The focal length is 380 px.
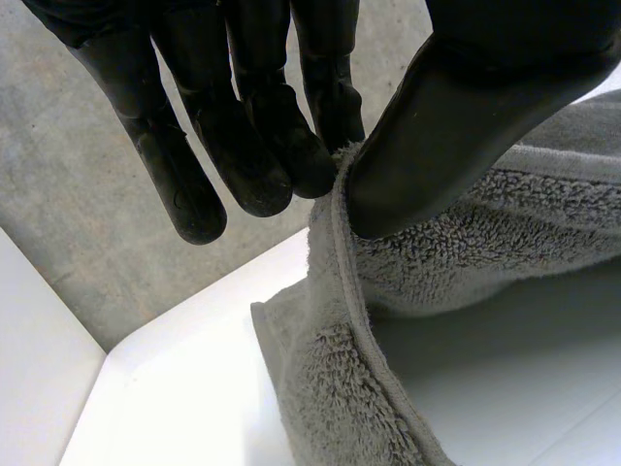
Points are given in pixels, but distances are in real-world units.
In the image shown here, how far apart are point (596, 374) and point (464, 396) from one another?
0.073 metres

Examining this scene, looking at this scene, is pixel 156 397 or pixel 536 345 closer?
pixel 536 345

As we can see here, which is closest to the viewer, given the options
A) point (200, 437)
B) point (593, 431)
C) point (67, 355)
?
point (593, 431)

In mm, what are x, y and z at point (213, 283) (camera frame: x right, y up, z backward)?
(-170, -83, -663)

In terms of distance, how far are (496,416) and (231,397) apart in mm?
242

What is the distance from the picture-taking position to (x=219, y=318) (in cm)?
52.9

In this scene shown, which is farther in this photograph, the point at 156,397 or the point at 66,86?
the point at 66,86

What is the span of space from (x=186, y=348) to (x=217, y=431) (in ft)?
0.594

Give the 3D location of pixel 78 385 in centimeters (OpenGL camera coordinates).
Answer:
(-31.0, -19.9, -50.2)

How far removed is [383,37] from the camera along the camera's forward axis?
0.677m

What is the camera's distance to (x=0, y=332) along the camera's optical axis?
0.440 metres

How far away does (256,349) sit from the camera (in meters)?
0.421

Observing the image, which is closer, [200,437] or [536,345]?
[536,345]

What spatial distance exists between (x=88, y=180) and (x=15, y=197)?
10.3 centimetres

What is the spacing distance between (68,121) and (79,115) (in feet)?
0.060

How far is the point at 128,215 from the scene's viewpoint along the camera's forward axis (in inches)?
24.07

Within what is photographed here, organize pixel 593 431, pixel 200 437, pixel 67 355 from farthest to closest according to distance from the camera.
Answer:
pixel 67 355, pixel 200 437, pixel 593 431

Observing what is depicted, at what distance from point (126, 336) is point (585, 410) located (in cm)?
64.4

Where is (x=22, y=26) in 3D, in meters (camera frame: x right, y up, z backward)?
(-0.398, 0.289, -0.521)

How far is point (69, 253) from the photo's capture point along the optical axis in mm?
597

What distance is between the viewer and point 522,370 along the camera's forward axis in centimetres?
23.5

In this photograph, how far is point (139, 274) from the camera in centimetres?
63.4

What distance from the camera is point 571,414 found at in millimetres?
200
